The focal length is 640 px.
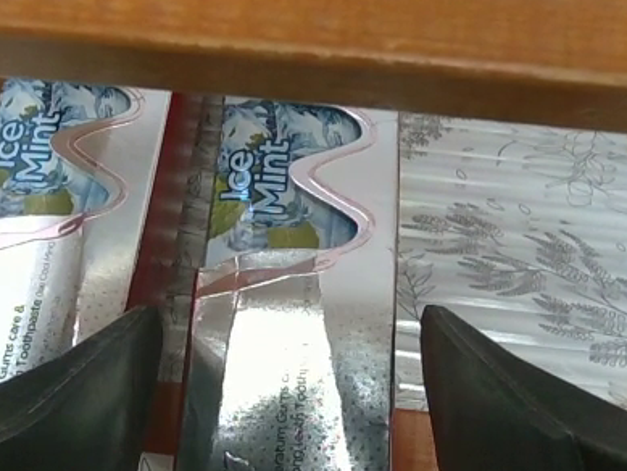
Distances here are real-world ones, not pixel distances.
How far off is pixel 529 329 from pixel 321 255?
0.096m

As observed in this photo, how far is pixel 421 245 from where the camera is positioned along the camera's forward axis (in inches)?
8.54

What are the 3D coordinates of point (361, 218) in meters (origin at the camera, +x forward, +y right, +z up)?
(0.151, 0.011, 0.004)

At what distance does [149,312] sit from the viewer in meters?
0.141

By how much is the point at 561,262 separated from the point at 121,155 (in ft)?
0.486

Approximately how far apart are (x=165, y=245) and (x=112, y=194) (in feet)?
0.058

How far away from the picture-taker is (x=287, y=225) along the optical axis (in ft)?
0.491

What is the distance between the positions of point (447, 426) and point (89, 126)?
0.358ft

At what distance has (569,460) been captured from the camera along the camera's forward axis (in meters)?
0.070

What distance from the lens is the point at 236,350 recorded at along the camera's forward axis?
13.9cm

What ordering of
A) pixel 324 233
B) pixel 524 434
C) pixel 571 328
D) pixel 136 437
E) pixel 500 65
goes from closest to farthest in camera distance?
pixel 500 65
pixel 524 434
pixel 136 437
pixel 324 233
pixel 571 328

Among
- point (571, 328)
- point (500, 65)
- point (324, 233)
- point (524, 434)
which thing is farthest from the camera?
point (571, 328)

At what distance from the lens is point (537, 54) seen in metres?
0.057

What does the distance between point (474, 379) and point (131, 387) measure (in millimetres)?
66

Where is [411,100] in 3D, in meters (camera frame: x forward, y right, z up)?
(0.061, 0.009, 0.013)

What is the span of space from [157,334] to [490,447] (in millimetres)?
81

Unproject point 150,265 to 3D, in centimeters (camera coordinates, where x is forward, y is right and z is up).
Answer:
(15.1, -3.9, -0.7)

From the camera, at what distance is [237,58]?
5.7 centimetres

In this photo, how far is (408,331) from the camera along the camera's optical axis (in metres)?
0.208

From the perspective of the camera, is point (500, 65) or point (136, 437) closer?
point (500, 65)

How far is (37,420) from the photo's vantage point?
8.1 centimetres

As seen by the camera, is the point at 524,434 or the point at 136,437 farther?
the point at 136,437

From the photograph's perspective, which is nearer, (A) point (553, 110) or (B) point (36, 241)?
(A) point (553, 110)
